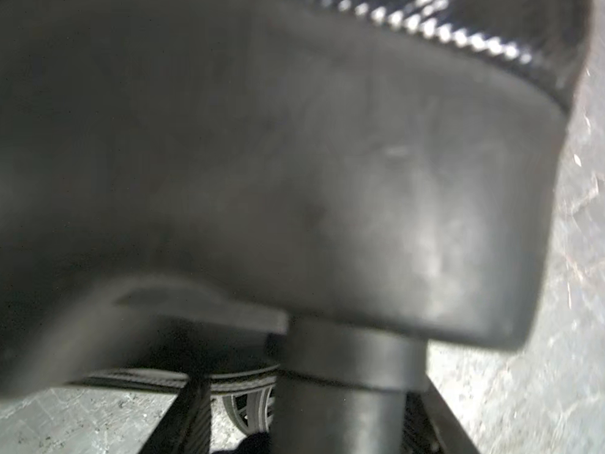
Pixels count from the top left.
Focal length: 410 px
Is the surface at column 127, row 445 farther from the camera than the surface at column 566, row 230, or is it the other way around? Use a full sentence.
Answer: Out of the surface at column 127, row 445 and the surface at column 566, row 230, the one further from the camera is the surface at column 566, row 230.
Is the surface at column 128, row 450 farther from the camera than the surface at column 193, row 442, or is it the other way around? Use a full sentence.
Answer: Out of the surface at column 128, row 450 and the surface at column 193, row 442, the one further from the camera is the surface at column 128, row 450.
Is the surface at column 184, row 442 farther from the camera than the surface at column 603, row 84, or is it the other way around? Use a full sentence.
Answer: Out of the surface at column 184, row 442 and the surface at column 603, row 84, the one further from the camera is the surface at column 603, row 84.
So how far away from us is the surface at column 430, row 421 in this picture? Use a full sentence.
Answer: In this image, the depth of the surface at column 430, row 421 is roughly 8.3 centimeters.
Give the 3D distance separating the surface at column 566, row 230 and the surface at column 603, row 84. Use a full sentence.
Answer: The actual distance between the surface at column 566, row 230 and the surface at column 603, row 84 is close to 12.6 centimeters.
